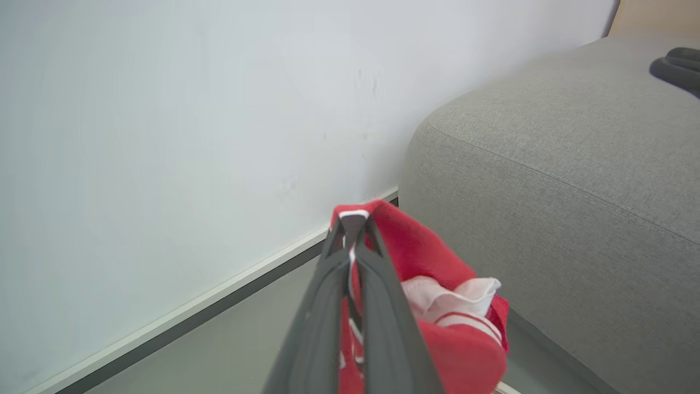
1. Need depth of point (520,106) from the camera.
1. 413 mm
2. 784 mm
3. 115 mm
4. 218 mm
1
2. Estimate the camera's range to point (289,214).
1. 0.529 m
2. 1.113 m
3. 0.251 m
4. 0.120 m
1
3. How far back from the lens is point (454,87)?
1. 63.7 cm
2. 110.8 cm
1
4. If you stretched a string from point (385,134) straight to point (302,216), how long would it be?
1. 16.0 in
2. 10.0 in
2
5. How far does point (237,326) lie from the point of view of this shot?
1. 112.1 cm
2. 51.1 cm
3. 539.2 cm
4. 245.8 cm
2
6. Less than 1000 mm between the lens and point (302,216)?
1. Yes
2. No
1
